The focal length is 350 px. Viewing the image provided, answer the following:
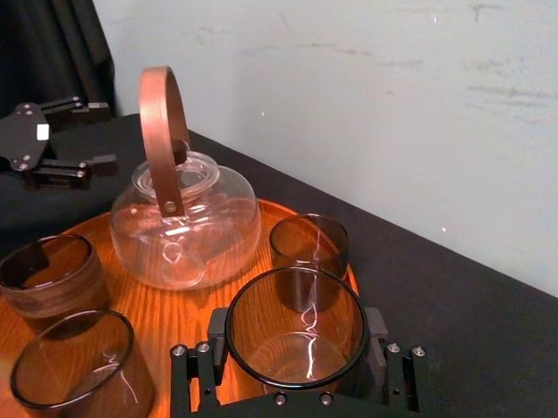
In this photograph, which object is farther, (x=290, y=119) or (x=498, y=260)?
(x=290, y=119)

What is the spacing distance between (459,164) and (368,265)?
0.425 ft

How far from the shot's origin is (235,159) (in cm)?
57.8

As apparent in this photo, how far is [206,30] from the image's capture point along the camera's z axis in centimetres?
55.1

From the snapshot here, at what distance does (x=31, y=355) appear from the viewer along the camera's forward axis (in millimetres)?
211

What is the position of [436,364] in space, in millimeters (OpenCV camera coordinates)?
(116, 115, 253)

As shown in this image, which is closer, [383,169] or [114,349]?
[114,349]

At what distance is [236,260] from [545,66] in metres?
0.29

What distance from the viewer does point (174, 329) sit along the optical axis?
290 millimetres

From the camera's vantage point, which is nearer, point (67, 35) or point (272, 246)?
point (272, 246)

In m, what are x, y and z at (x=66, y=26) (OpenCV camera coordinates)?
(-0.489, -0.422, 0.817)

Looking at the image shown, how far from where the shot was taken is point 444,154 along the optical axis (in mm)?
339

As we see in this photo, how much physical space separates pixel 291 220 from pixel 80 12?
832mm

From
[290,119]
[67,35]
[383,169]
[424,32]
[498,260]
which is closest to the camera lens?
[424,32]

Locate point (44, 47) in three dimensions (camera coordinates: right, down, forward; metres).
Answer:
(-0.549, -0.378, 0.830)

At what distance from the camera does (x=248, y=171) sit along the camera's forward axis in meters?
0.54

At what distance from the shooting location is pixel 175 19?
60.3 cm

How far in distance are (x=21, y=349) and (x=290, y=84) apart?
0.40 m

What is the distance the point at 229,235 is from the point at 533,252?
0.899ft

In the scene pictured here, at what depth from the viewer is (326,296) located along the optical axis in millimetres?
190

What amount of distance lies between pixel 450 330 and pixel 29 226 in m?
0.48

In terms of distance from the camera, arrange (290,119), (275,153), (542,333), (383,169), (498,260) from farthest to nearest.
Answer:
(275,153)
(290,119)
(383,169)
(498,260)
(542,333)

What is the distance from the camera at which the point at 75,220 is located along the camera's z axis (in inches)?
17.48
